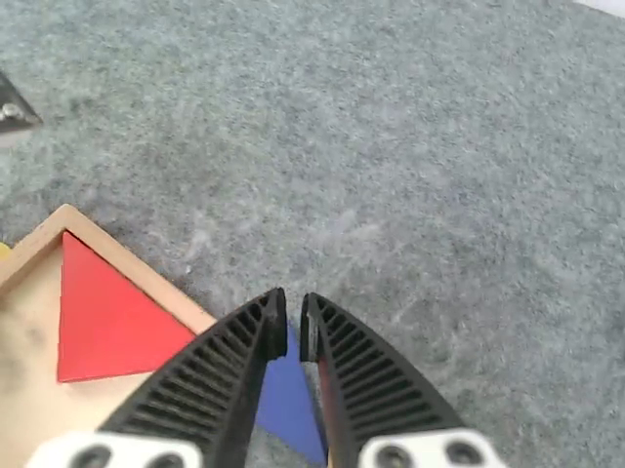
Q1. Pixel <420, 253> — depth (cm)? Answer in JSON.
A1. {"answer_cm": 23.7}

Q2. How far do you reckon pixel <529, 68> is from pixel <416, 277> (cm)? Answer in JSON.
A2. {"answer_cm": 17.0}

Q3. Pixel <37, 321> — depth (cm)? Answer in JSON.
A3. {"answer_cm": 19.8}

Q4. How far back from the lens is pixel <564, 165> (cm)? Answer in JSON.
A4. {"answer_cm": 27.2}

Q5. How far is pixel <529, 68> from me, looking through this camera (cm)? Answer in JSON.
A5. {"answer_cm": 29.4}

